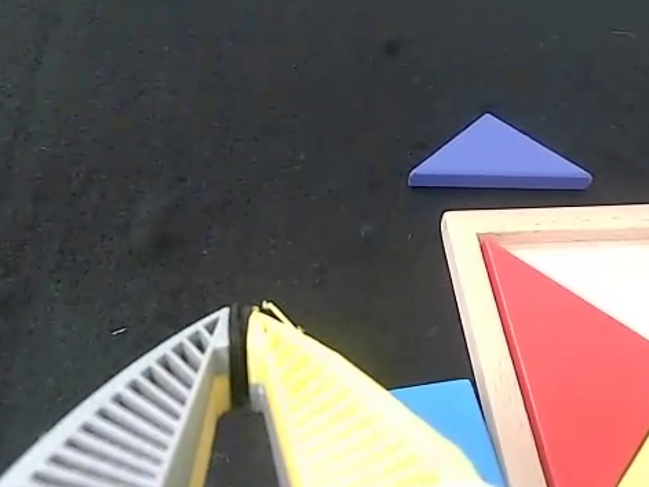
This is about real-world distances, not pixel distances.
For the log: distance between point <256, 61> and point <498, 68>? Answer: About 4.2 inches.
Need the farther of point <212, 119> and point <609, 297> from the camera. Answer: Point <212, 119>.
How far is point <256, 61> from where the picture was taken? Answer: About 10.8 inches.
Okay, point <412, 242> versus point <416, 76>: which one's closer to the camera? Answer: Point <412, 242>.
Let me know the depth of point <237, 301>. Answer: About 8.1 inches.
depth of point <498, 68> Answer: About 11.0 inches.
